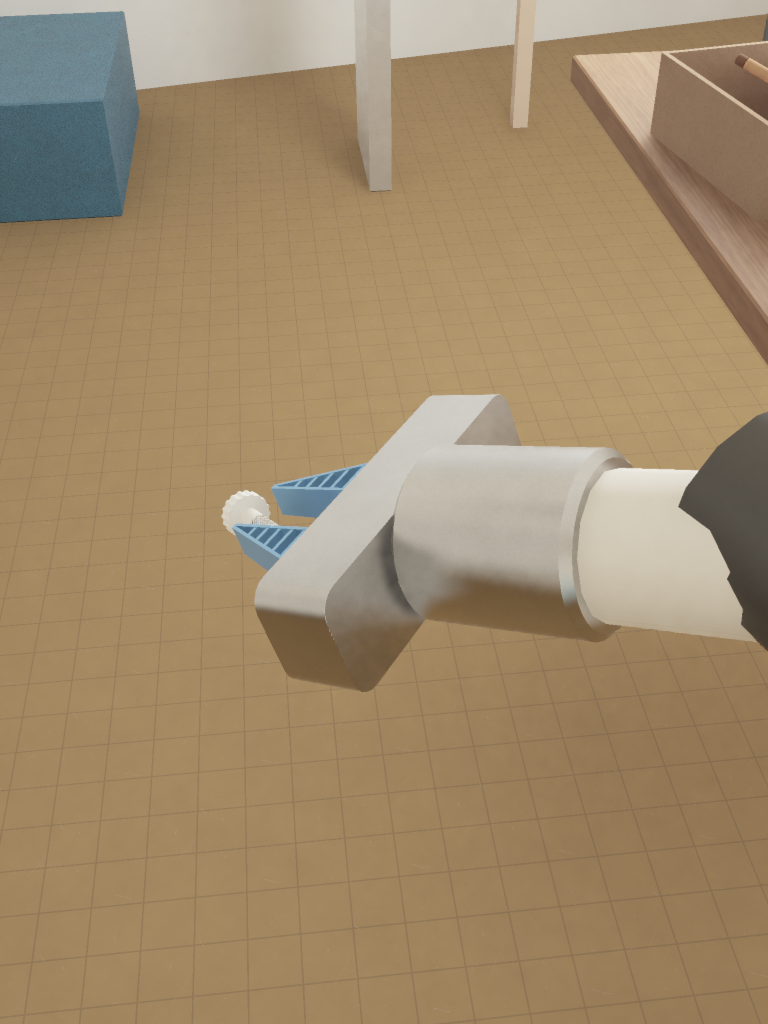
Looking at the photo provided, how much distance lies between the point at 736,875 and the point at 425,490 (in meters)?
0.99

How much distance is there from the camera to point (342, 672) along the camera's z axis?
365 mm

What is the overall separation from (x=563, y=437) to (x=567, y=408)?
85mm

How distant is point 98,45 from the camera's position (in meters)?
2.58

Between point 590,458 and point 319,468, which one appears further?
point 319,468

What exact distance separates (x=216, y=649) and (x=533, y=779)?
0.45 meters

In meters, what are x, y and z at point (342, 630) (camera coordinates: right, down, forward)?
(-0.013, 0.038, 0.359)

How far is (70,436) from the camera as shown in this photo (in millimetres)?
1840

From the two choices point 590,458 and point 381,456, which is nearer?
point 590,458

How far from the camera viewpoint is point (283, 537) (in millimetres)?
419

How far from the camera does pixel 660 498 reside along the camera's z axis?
13.01 inches

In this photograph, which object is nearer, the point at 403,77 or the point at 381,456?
the point at 381,456

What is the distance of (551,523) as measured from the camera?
339 millimetres

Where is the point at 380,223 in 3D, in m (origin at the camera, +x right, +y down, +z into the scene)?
(-0.008, -0.630, 2.439)

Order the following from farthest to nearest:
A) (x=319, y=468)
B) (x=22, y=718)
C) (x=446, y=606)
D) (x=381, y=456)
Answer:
(x=319, y=468) → (x=22, y=718) → (x=381, y=456) → (x=446, y=606)

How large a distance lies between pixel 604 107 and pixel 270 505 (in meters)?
0.79

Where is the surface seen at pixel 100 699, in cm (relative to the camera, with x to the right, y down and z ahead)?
(-35.6, 23.6, 140.4)

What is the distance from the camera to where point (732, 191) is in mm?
947

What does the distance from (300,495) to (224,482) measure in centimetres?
131.0

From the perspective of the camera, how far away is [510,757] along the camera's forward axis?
1.33 metres

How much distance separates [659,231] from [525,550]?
7.244 ft

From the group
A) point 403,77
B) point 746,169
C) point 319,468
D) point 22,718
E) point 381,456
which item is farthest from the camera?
point 403,77

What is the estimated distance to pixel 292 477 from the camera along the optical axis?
5.736ft
